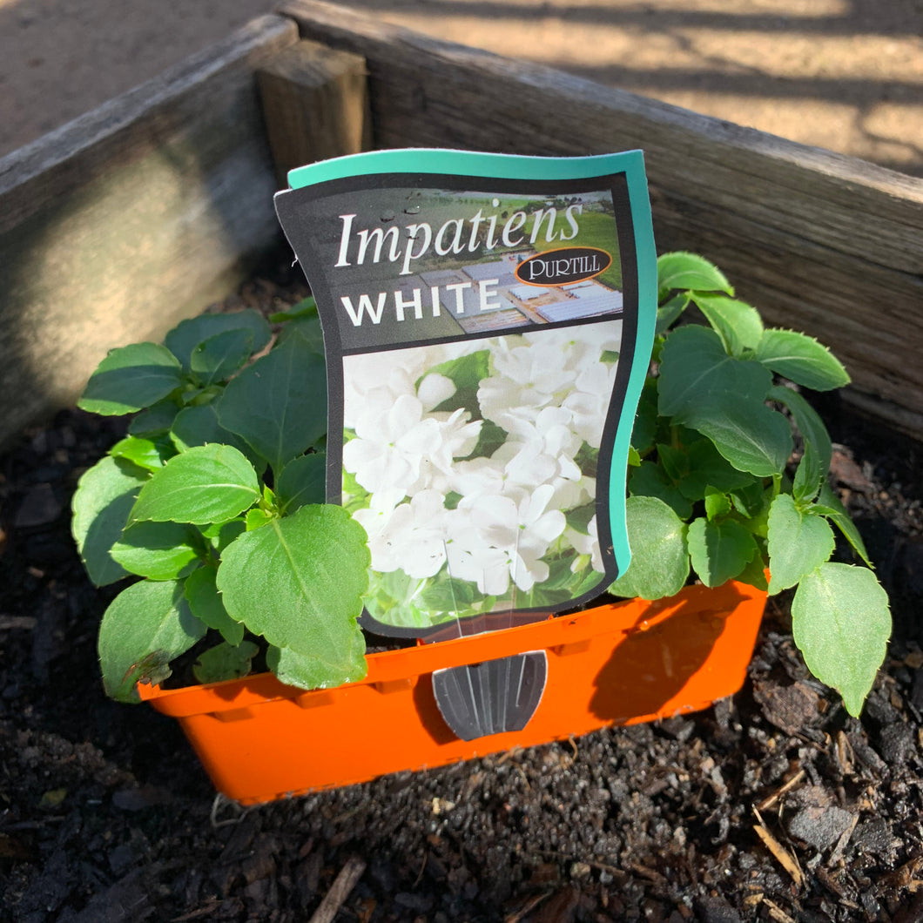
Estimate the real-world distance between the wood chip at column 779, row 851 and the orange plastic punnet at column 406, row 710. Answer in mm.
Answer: I get 96 millimeters.
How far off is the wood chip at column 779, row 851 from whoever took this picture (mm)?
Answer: Close to 328 millimeters.
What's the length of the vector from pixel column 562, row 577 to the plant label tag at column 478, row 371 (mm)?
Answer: About 54 millimeters apart.
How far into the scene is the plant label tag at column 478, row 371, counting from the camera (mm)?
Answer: 271 millimeters or so.
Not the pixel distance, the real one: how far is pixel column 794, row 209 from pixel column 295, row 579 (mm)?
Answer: It's about 179 millimeters.
